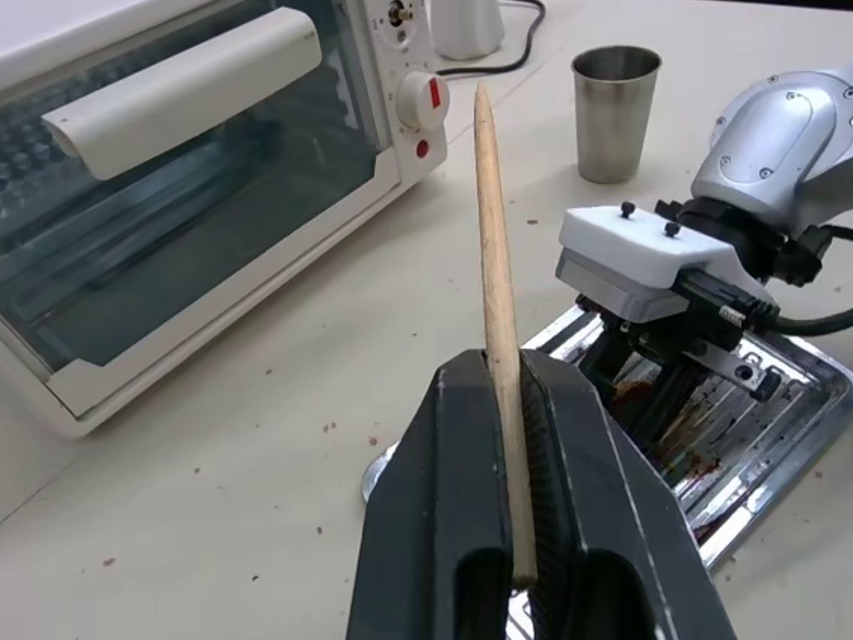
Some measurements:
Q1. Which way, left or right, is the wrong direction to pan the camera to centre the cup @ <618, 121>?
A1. Left

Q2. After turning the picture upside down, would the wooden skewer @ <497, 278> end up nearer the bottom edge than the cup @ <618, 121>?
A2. No

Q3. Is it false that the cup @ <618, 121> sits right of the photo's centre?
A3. No

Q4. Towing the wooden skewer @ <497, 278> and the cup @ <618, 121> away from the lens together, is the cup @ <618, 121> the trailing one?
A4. No

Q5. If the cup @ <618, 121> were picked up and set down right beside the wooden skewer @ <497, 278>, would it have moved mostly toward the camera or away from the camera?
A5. Toward the camera

